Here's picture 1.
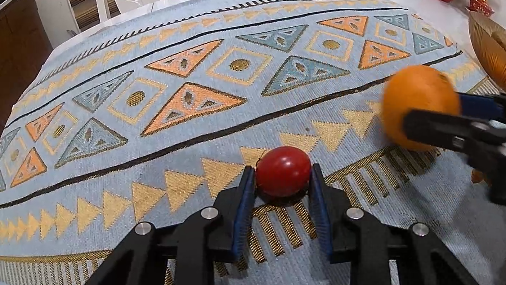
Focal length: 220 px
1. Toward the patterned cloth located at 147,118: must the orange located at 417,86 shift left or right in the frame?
left
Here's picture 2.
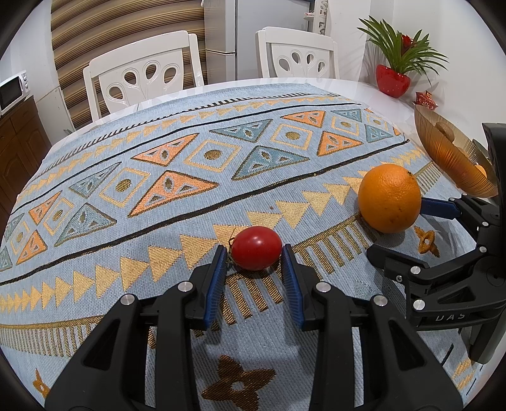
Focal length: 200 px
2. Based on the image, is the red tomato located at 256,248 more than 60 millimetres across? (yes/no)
No.
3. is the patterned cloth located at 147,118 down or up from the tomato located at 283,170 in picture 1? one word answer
up
